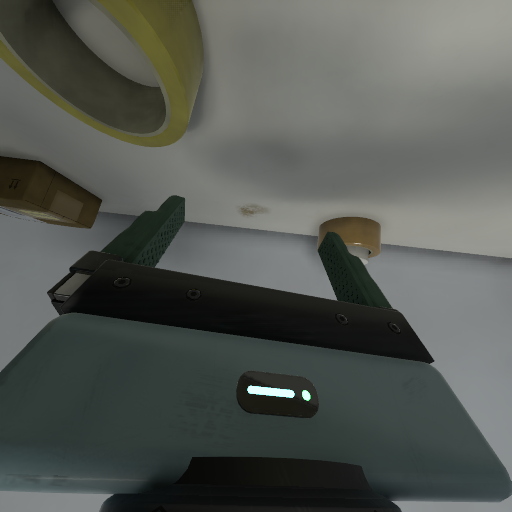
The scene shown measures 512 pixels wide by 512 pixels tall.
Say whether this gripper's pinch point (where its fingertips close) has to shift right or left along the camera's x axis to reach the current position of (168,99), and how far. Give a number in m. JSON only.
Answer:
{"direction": "left", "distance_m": 0.053}

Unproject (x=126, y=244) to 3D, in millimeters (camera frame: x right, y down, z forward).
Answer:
(-58, -5, 86)

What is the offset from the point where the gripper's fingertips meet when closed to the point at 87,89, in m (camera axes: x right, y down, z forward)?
(-0.120, -0.094, -0.016)

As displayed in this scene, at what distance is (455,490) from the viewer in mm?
39

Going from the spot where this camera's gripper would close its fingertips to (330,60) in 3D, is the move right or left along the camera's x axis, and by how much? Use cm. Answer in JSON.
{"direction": "right", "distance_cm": 4.6}

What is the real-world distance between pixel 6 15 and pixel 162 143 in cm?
8.1

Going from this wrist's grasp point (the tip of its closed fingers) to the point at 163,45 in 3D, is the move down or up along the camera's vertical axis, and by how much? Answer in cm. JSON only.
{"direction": "up", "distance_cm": 7.5}

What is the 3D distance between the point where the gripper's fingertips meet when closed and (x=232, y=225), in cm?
29.5

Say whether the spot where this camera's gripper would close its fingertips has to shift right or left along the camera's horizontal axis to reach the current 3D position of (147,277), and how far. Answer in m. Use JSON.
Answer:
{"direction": "left", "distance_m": 0.035}

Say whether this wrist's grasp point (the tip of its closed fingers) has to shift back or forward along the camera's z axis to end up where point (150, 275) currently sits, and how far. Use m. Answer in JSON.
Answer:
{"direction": "back", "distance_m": 0.090}

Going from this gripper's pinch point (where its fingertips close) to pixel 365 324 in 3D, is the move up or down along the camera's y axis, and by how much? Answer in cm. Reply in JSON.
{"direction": "down", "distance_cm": 4.8}

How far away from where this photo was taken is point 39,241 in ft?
1.64

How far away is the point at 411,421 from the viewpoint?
0.149 ft

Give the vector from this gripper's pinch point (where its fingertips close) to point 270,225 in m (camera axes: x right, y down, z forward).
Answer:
(0.030, -0.041, 0.251)

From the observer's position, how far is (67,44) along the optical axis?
12.5 centimetres

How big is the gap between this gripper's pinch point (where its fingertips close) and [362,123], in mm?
122

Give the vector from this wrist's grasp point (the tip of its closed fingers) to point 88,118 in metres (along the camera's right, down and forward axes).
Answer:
(-0.122, -0.076, -0.012)

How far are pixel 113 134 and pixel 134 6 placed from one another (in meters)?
0.10

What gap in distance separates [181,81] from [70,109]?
0.307ft

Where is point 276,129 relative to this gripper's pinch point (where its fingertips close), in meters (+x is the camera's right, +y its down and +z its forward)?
(0.018, -0.093, 0.025)
